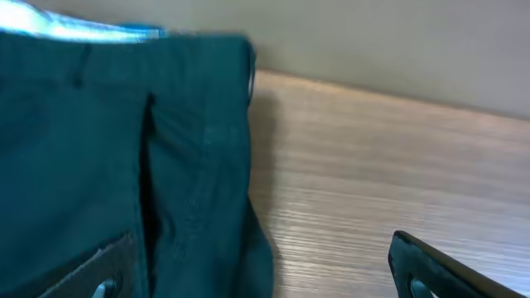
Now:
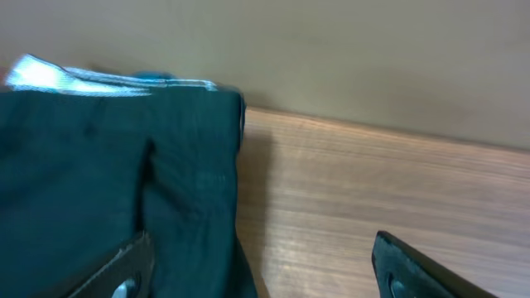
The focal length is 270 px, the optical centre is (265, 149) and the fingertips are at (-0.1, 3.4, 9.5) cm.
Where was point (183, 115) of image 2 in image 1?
[185, 65]
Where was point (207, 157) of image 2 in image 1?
[215, 111]
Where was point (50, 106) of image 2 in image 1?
[28, 51]
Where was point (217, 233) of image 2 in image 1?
[230, 191]
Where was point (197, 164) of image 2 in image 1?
[204, 118]
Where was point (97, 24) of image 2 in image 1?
out of view
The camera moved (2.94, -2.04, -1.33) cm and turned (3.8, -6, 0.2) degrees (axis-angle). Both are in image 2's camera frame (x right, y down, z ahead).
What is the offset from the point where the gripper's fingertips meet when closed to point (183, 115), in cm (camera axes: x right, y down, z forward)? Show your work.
In image 1: (185, 65)
Lens distortion: small
With the camera's turn undone = (185, 65) rotated by (-3.8, 6, -0.2) degrees = (216, 86)
Disparity in x = 216 - 183 = 33 px
Pixels from centre = 216 - 265 = -49 px
Depth = (focal length * move right - pixels from centre * move ahead) / disparity = (270 * 2.94 - (-49) * (-1.33)) / 33 = (793.8 - 65.17) / 33 = 728.63 / 33 = 22.1 cm
Right of the camera = (x - centre x) * depth / focal length = (183 - 265) * 22.1 / 270 = -6.7 cm
Down from the camera = (y - centre y) * depth / focal length = (115 - 149) * 22.1 / 270 = -2.8 cm
From the fingertips = (right, down, depth) - fingertips = (-6.7, -2.8, 22.1) - (-0.1, 3.4, 9.5) = (-6.6, -6.2, 12.6) cm
Is that point where the fingertips would close? no
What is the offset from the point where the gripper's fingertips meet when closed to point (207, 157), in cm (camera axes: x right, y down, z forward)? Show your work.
In image 1: (215, 111)
Lens distortion: small
With the camera's turn undone = (215, 111) rotated by (-3.8, 6, -0.2) degrees = (244, 130)
Disparity in x = 244 - 207 = 37 px
Pixels from centre = 244 - 265 = -21 px
Depth = (focal length * move right - pixels from centre * move ahead) / disparity = (270 * 2.94 - (-21) * (-1.33)) / 37 = (793.8 - 27.93) / 37 = 765.87 / 37 = 20.7 cm
Right of the camera = (x - centre x) * depth / focal length = (207 - 265) * 20.7 / 270 = -4.4 cm
Down from the camera = (y - centre y) * depth / focal length = (157 - 149) * 20.7 / 270 = 0.6 cm
From the fingertips = (right, down, depth) - fingertips = (-4.4, 0.6, 20.7) - (-0.1, 3.4, 9.5) = (-4.3, -2.8, 11.2) cm
Is that point where the fingertips would close? no
